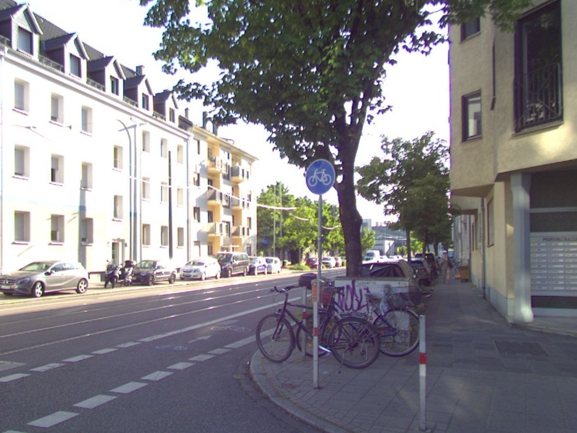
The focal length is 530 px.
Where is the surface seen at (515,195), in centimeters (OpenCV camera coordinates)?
(424, -38, 1095)

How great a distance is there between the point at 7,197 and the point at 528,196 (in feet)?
69.9

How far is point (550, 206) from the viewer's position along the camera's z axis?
1187cm

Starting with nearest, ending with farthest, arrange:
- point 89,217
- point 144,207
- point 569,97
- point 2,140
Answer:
point 569,97, point 2,140, point 89,217, point 144,207

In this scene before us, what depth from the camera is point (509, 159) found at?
10673 millimetres

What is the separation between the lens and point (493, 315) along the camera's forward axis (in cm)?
1161

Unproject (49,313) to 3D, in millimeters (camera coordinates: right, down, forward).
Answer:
(-6142, 2410, 12916)

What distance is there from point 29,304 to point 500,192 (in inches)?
540

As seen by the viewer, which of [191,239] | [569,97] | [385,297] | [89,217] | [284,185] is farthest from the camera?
[284,185]

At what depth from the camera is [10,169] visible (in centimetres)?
2343

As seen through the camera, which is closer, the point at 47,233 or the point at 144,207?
the point at 47,233

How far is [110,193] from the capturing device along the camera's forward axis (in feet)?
102

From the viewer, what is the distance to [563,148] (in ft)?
32.0

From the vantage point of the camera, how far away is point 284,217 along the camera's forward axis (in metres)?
68.9

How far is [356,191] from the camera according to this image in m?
9.80

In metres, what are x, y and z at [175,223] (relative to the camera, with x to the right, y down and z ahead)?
(-8.49, 0.48, 39.11)

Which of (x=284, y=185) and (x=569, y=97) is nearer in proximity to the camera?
(x=569, y=97)

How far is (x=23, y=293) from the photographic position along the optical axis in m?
20.1

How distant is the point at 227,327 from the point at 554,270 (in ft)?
22.3

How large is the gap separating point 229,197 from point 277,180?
21640 mm

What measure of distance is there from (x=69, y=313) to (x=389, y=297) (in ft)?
28.7

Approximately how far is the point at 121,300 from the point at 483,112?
1176cm

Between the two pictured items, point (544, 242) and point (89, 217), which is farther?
point (89, 217)
